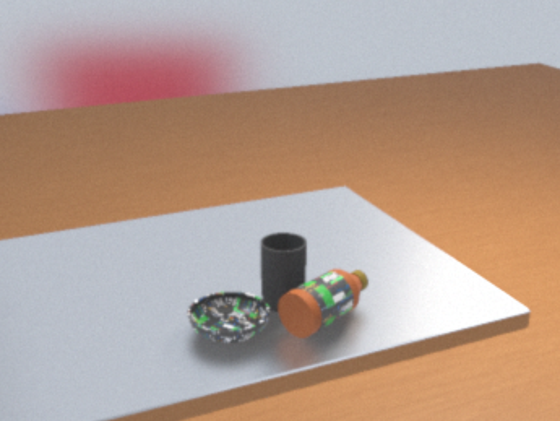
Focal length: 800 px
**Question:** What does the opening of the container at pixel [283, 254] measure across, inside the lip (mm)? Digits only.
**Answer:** 58

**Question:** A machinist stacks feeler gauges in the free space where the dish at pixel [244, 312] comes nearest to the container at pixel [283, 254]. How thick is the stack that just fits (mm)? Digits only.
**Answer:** 17

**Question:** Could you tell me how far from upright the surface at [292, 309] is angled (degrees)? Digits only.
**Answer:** 0

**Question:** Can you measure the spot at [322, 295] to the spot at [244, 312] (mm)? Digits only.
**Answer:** 125

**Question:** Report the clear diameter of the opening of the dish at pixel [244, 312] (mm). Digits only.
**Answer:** 100

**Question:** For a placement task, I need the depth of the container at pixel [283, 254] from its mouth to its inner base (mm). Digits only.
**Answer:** 91

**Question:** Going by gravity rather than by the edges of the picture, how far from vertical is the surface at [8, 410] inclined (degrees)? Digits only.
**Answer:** 90

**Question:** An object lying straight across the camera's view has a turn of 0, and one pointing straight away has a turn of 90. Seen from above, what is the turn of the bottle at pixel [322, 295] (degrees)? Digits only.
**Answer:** 48

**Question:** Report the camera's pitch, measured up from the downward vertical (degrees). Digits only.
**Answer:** 68

